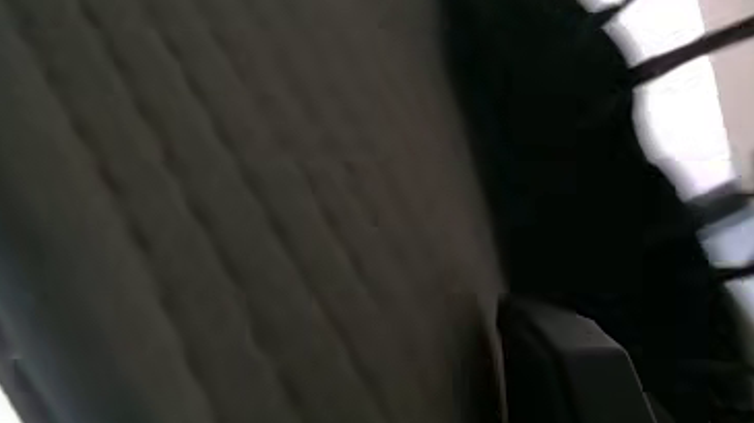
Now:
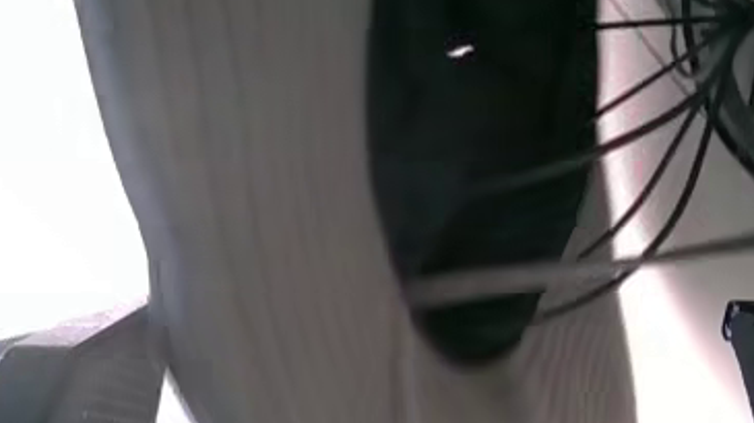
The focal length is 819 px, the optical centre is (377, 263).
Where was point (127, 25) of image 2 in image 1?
moved
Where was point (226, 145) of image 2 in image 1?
moved
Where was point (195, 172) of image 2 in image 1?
moved
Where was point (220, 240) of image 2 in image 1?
moved
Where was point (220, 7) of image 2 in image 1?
moved
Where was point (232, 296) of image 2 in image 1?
moved
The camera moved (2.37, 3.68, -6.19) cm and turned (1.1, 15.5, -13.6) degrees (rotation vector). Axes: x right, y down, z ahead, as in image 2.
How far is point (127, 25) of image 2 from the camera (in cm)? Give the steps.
Match in image 1: it moved, so can't triangulate
Depth by eye: about 6.8 cm
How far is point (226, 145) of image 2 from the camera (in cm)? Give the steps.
Match in image 1: it moved, so can't triangulate
Depth by eye: about 7.7 cm
